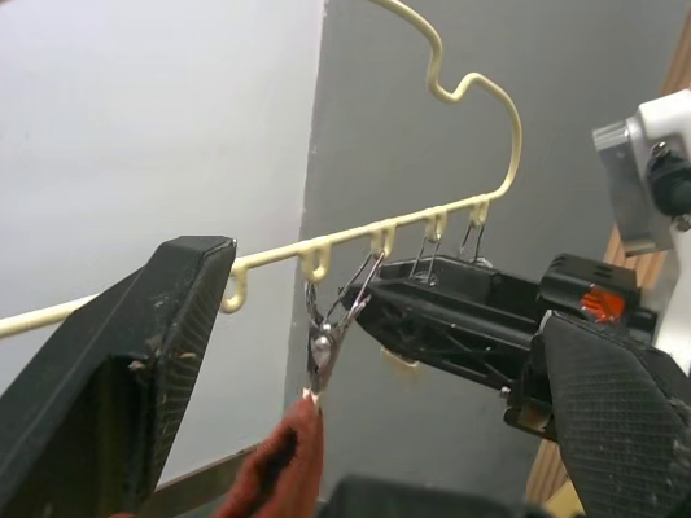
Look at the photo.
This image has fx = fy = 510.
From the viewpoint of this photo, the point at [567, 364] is 9 cm away.
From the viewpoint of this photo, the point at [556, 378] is 10 cm away.
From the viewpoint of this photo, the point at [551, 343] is 10 cm away.
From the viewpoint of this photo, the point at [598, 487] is 8 cm away.
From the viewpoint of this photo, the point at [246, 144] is 86 cm away.
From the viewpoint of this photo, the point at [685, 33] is 32 cm away.
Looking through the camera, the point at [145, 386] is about 6 cm away.
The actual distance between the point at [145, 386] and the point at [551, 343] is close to 8 cm.
